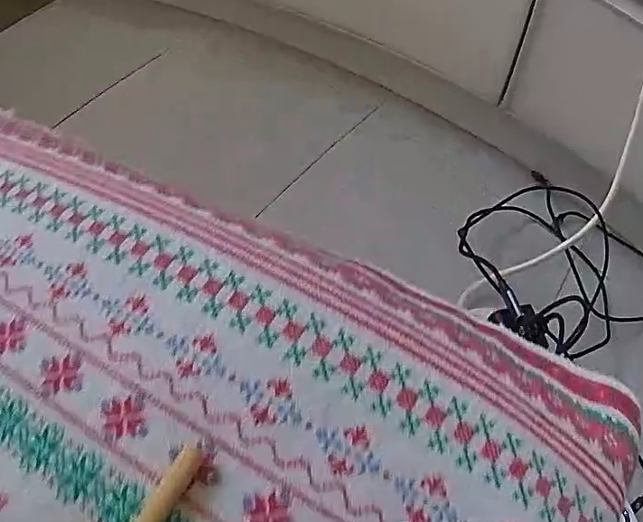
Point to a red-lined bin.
Not in the image.
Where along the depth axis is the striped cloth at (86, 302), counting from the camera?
0.193 metres.
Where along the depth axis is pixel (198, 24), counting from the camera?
0.799 metres.
